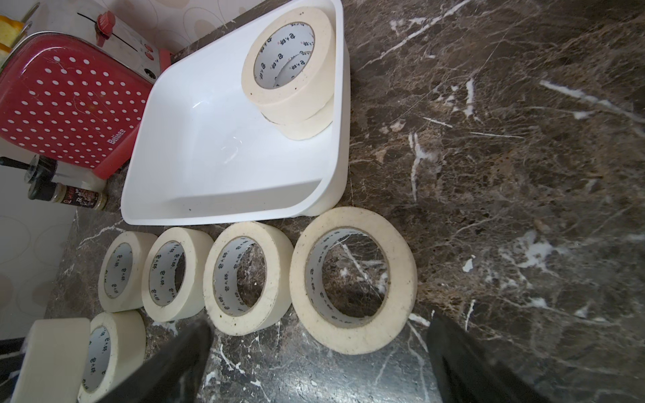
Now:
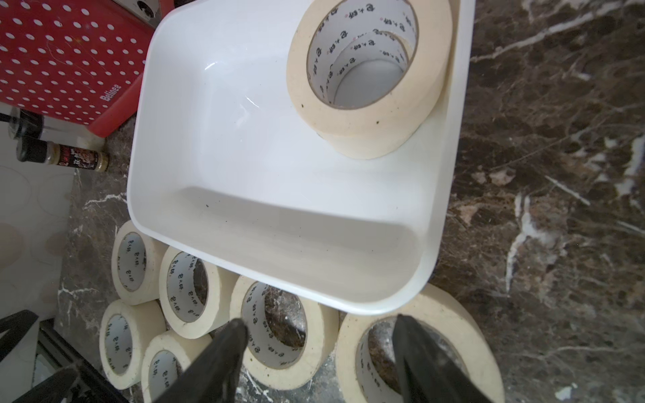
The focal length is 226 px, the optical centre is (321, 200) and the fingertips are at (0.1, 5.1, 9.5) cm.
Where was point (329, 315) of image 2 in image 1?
[284, 252]
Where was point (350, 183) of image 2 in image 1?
[298, 158]
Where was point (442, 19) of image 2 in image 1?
[326, 28]
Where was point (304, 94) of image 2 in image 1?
[252, 87]
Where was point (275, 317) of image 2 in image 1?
[246, 286]
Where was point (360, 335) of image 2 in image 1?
[307, 254]
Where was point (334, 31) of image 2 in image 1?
[272, 53]
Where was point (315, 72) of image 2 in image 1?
[262, 77]
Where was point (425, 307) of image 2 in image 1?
[349, 215]
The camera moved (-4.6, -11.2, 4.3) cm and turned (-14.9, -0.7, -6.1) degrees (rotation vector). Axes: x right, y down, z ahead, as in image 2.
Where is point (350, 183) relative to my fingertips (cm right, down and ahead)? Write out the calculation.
Match in image 1: (298, 158)
Lens distortion: small
Corrected for the turn = (298, 158) rotated by (14.9, 0.7, 6.1) degrees = (307, 90)
Shift in y = 90 - 183 = -93 px
Pixels from centre = 90 - 200 = -110 px
Depth = (focal length * move down - pixels from centre * move ahead) / shift = (226 * (-11.2) - (-110) * 4.3) / (-93) = (-2531.2 - (-473)) / (-93) = -2058.2 / (-93) = 22.1 cm
Right of the camera: about 2.9 cm
Down from the camera: about -1.5 cm
From the fingertips = (right, down, depth) - fingertips = (2.9, -1.5, 22.1) - (0.1, 5.1, 9.5) = (2.8, -6.6, 12.6) cm
Would the fingertips close on that exact spot? no
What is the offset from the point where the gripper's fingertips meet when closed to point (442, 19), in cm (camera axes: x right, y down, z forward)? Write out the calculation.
Match in image 1: (326, 28)
Lens distortion: small, but non-square pixels can throw off triangulation
Depth by eye: about 13.6 cm
Right of the camera: about 7.3 cm
Down from the camera: about -10.1 cm
From the fingertips = (right, down, depth) - fingertips = (7.3, -10.1, 13.6) - (0.1, 5.1, 9.5) = (7.2, -15.2, 4.1) cm
Would the fingertips close on that exact spot? no
